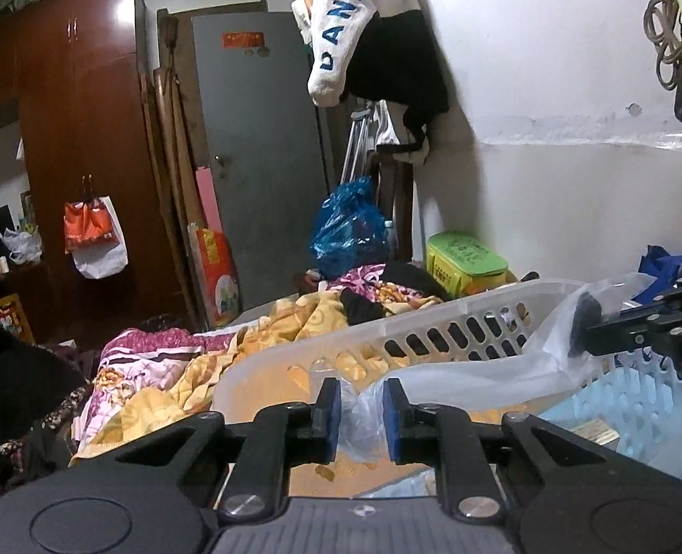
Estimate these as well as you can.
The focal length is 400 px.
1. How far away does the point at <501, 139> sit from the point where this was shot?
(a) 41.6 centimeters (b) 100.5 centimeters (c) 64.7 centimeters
b
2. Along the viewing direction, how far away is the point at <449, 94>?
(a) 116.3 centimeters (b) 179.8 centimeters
a
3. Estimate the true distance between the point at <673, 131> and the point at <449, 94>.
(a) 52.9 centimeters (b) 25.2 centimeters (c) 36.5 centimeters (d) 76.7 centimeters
d
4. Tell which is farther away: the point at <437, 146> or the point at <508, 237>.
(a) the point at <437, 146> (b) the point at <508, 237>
a
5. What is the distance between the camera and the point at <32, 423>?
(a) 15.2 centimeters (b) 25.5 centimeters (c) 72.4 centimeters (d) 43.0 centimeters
c
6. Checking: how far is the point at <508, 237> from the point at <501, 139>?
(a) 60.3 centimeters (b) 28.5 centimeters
b
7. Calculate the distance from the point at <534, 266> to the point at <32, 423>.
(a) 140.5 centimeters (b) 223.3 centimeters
a
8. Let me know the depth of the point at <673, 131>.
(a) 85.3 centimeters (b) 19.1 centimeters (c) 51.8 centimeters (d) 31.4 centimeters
c
